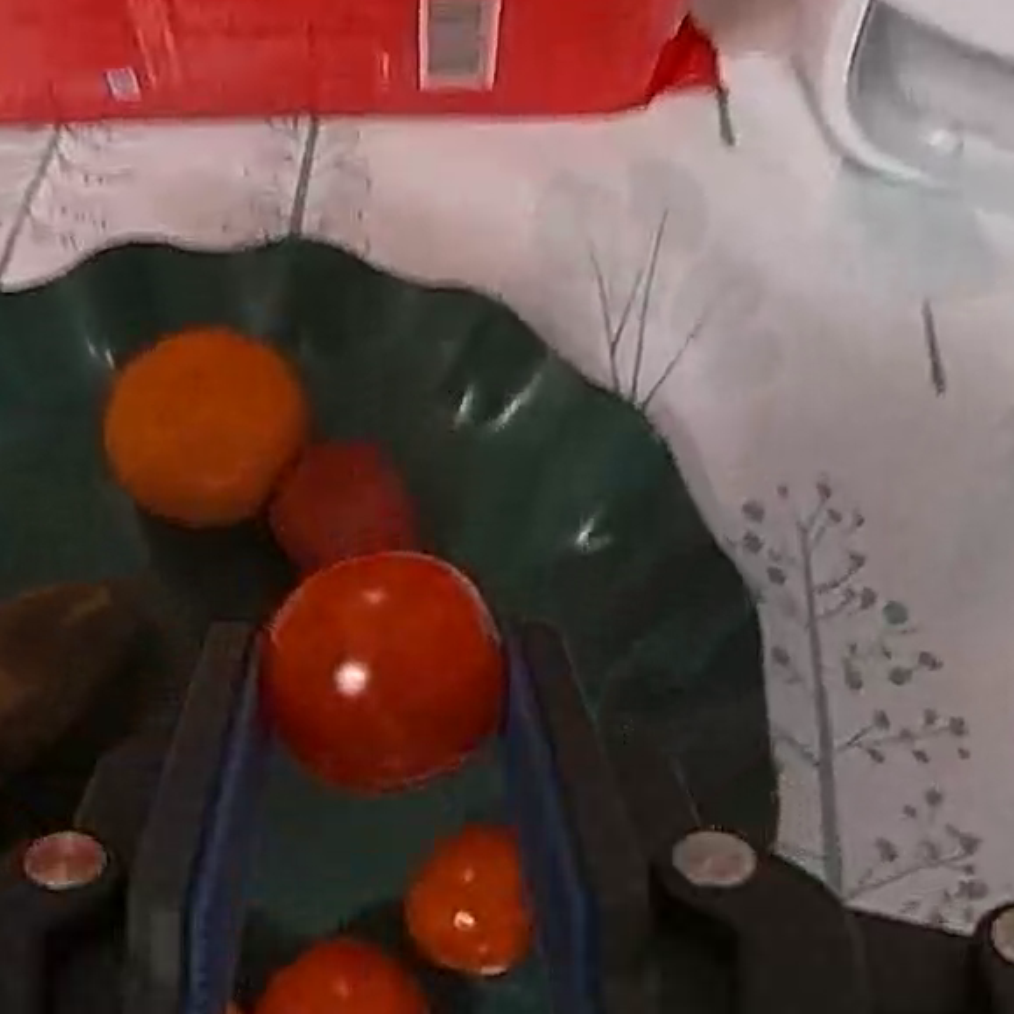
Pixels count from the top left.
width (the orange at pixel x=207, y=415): 0.044 m
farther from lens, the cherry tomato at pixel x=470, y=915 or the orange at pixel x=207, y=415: The orange
